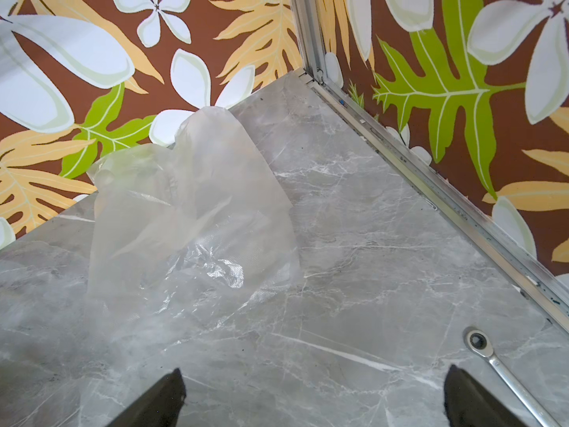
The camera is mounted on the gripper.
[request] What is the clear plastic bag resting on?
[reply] The clear plastic bag is resting on the grey marbled surface.
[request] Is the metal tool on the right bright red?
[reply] No, it's silver.
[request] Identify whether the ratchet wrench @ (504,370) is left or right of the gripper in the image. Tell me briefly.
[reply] Hmm, right.
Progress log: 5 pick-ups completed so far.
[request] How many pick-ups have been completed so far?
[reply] So far, 5 pick-ups have been completed.
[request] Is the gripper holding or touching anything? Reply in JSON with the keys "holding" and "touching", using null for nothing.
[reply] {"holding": null, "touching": null}
